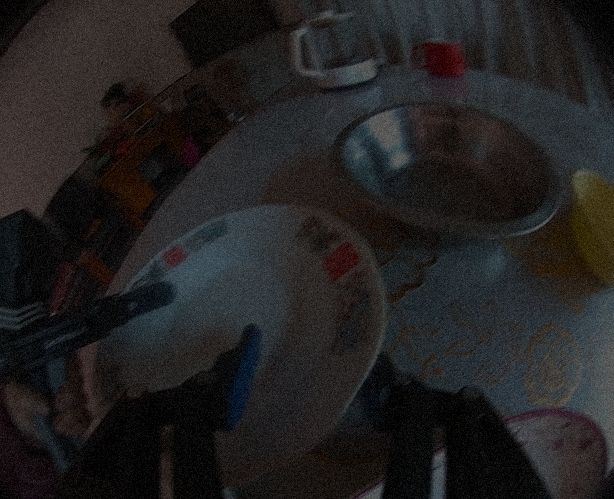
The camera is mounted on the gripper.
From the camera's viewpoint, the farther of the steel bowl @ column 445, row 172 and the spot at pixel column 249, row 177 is the spot at pixel column 249, row 177.
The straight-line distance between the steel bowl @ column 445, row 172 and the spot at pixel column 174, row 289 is 25 centimeters.
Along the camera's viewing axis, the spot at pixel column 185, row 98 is 200 centimeters out.
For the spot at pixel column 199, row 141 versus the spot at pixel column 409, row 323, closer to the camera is the spot at pixel column 409, row 323.
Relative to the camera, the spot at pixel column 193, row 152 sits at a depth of 225 centimeters.
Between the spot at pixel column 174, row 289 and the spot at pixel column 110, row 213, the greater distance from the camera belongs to the spot at pixel column 110, row 213.
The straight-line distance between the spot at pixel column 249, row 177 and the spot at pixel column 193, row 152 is 246 centimeters.
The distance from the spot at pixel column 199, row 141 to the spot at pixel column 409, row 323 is 271 centimeters.
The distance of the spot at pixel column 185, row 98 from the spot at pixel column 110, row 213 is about 142 centimeters.
